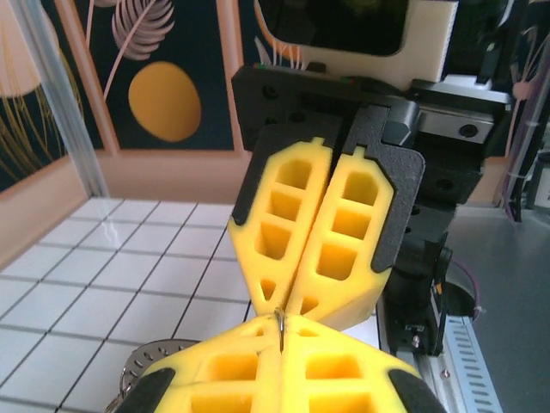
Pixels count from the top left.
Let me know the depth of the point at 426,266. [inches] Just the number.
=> 17.3
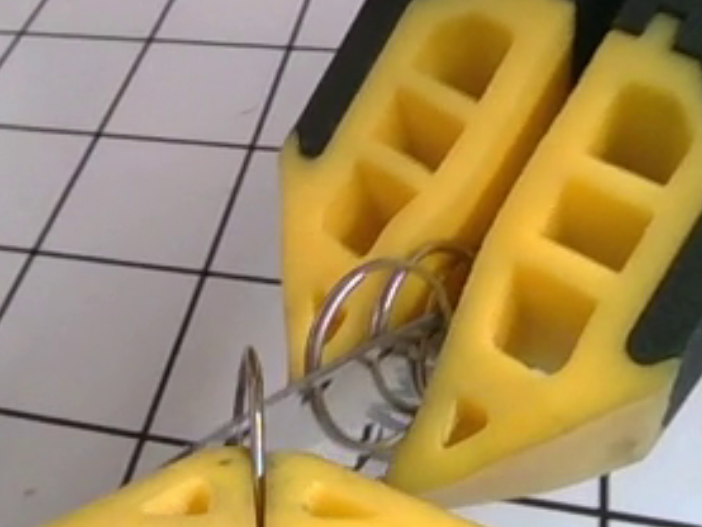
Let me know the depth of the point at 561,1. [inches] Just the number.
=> 5.0
